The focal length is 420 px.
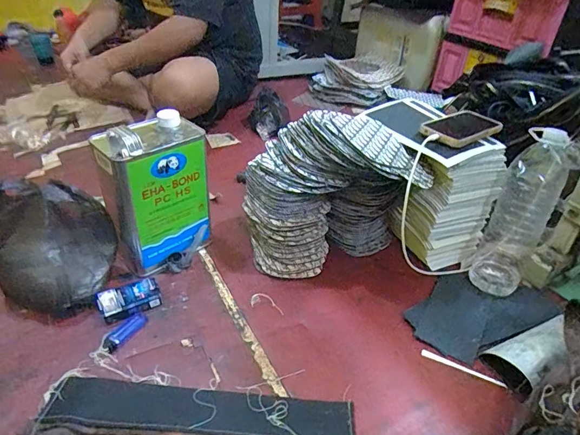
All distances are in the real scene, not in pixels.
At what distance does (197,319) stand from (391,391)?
33.2cm

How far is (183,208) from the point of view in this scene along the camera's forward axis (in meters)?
0.78

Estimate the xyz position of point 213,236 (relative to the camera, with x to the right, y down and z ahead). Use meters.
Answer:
(-0.167, 0.042, 0.916)

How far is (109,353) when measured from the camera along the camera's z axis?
25.45 inches

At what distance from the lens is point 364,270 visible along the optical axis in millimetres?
827

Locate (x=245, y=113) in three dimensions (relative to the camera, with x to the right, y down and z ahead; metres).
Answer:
(-0.150, -0.348, 1.411)

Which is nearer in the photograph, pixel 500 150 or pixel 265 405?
pixel 265 405

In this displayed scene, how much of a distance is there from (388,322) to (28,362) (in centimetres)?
57.2

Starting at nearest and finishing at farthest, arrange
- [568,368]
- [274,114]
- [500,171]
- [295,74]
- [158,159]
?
[568,368] < [158,159] < [500,171] < [274,114] < [295,74]

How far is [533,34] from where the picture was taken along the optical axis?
127.0cm

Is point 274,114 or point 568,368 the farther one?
point 274,114

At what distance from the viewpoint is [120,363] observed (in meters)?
0.63

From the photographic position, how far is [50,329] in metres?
0.69

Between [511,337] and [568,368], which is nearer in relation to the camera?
[568,368]

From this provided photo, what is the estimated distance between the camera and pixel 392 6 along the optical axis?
1.59 meters

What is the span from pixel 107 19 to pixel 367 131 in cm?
128.2

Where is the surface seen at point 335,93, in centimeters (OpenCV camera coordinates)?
(17.4, -47.4, 160.1)

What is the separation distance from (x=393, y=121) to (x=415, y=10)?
93.4 centimetres

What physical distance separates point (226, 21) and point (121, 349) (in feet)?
3.42

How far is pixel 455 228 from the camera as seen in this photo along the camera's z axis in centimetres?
80.7

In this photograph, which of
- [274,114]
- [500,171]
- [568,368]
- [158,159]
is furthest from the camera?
[274,114]

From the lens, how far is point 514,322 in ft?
2.40

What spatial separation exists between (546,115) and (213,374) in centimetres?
85.1
